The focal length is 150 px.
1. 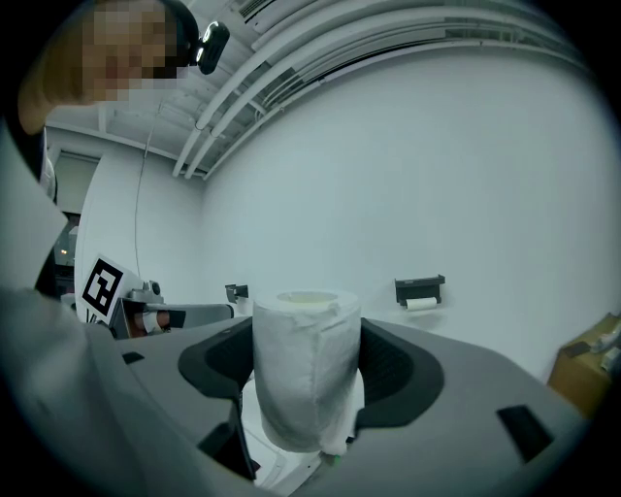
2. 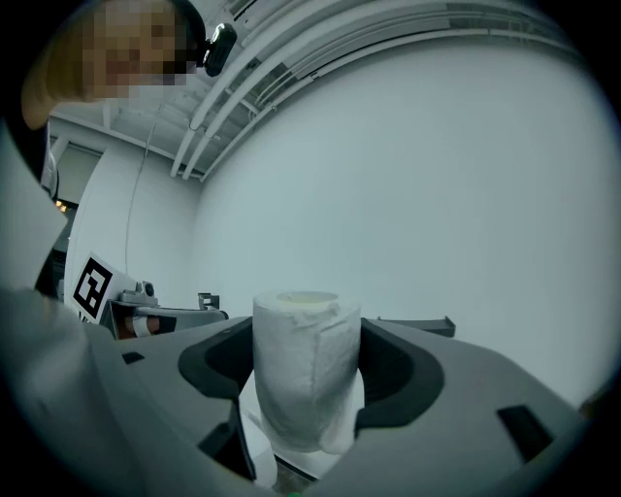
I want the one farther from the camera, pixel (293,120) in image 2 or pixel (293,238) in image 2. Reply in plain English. That's pixel (293,120) in image 2.
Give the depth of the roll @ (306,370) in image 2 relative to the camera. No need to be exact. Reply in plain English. Around 65mm.
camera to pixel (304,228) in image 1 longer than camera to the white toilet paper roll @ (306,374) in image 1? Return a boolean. true
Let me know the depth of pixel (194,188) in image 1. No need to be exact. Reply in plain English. Somewhere near 1800mm.
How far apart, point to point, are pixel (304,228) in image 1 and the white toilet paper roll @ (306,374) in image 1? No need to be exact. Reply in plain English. The distance is about 769mm.
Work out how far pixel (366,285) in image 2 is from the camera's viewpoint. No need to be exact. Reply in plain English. 397mm, roughly.
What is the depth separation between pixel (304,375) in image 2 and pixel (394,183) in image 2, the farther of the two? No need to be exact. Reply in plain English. 333mm more distance.
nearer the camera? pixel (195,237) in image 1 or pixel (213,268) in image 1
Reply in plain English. Pixel (213,268) in image 1 is in front.
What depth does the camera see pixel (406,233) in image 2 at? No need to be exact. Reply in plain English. Pixel (406,233) in image 2 sits about 359mm away.
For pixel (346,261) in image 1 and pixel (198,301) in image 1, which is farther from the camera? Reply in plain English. Probably pixel (198,301) in image 1.
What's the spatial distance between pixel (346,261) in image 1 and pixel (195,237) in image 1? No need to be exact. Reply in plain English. Best guess: 2043mm.
